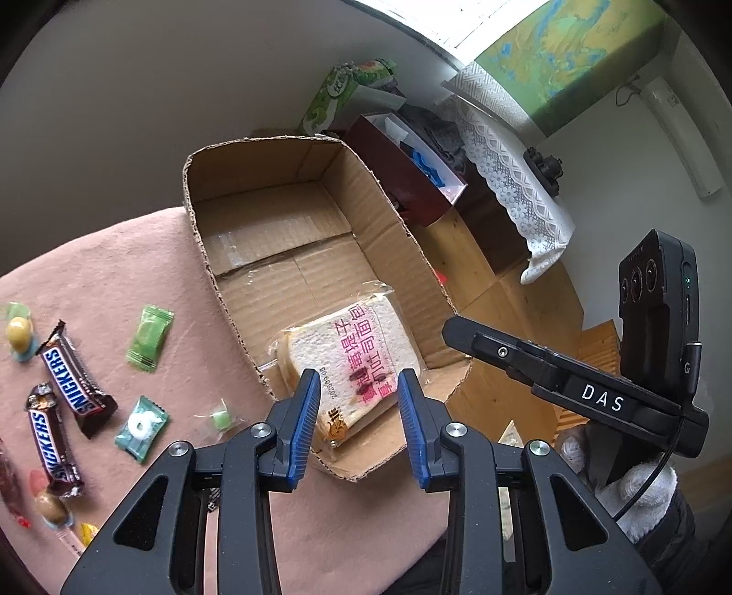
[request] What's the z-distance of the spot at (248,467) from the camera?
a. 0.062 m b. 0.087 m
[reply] a
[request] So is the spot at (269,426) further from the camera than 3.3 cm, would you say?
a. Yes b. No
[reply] a
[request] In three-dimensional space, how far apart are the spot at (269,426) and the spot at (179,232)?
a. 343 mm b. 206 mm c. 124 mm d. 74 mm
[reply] b
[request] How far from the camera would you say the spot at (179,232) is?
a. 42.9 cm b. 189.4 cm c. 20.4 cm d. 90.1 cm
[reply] c
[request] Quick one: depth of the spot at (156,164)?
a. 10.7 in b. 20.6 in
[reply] b
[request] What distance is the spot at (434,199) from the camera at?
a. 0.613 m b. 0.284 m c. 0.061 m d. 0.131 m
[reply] a
